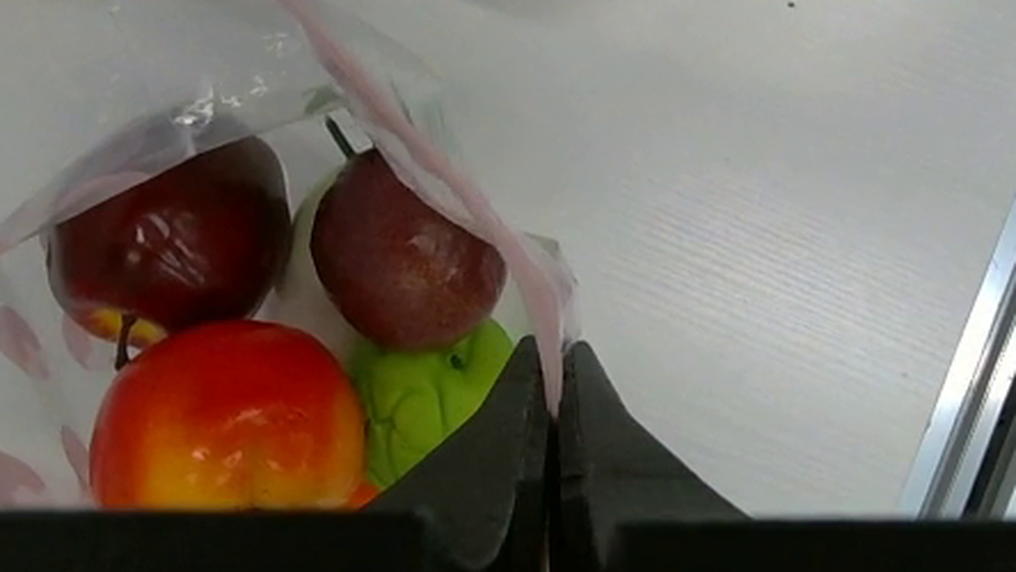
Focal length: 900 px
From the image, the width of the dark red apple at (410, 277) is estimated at 6.5 cm.
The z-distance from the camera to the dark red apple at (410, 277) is 28.3 cm.
